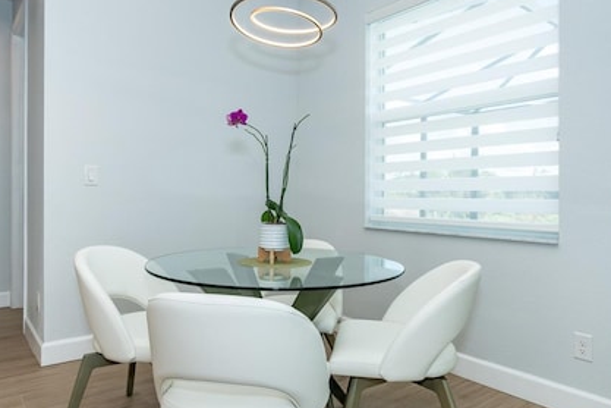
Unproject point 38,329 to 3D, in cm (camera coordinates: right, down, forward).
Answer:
(-169, 79, 285)

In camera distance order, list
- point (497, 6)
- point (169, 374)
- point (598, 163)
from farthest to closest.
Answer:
1. point (497, 6)
2. point (598, 163)
3. point (169, 374)

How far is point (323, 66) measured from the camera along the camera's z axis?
360 cm

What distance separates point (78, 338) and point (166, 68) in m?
1.89

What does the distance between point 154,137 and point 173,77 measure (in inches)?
18.0

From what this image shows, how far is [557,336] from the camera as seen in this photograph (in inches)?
88.9

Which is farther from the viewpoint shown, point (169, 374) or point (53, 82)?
point (53, 82)

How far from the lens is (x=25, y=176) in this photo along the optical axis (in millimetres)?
3246

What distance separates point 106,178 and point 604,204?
9.19 ft

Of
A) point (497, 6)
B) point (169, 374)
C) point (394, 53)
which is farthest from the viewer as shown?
point (394, 53)

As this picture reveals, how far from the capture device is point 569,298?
7.25 ft

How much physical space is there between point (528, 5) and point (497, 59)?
297 mm

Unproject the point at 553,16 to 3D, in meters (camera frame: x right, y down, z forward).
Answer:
(1.24, -0.94, 2.25)

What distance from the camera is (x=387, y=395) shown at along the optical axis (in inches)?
95.3

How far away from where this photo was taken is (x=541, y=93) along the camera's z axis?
2288 mm

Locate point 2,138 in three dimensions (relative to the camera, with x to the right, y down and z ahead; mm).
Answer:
(-2731, -590, 4000)

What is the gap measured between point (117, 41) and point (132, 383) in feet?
6.92

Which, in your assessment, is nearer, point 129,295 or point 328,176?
point 129,295

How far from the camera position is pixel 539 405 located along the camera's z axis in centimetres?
230

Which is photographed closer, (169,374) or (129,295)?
(169,374)

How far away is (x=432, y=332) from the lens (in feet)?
4.96

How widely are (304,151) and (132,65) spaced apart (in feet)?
4.89

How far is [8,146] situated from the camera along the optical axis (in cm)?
403
